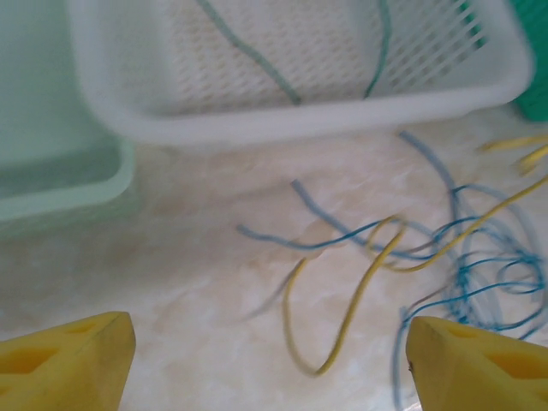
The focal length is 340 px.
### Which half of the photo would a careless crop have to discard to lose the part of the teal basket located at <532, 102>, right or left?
right

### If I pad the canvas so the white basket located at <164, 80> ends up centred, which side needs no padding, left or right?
right

